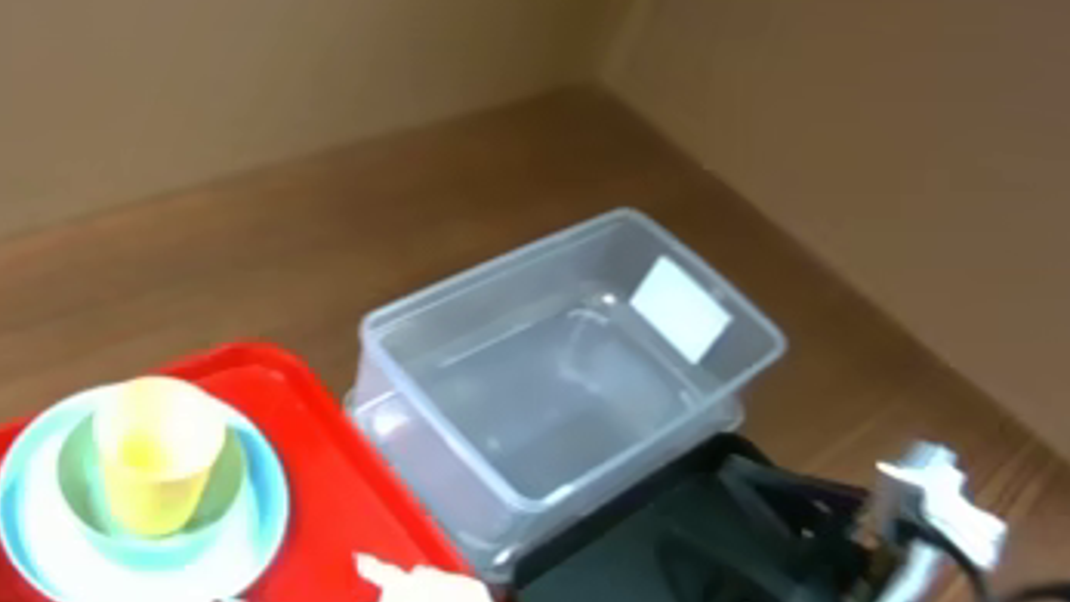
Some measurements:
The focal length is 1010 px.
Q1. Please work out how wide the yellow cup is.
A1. I'd put it at 2.9 in.

